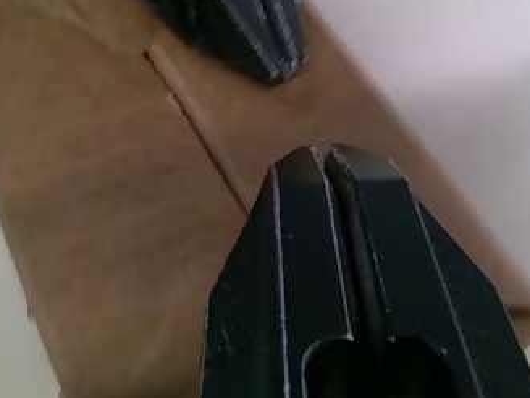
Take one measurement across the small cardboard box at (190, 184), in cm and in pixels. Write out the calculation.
Real size ≈ 7.0 cm
Endpoints: (14, 261), (384, 101)
Size in pixels = √((384 - 14)² + (261 - 101)²) = 403 px
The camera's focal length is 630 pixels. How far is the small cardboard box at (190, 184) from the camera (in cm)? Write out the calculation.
Distance = focal length × real size / size in pixels = 630 × 7.0 / 403 = 10.9 cm
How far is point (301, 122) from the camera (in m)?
0.115
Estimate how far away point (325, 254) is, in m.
0.069
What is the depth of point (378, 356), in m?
0.061
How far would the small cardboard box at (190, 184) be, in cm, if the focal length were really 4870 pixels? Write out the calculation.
Distance = focal length × real size / size in pixels = 4870 × 7.0 / 403 = 84.6 cm
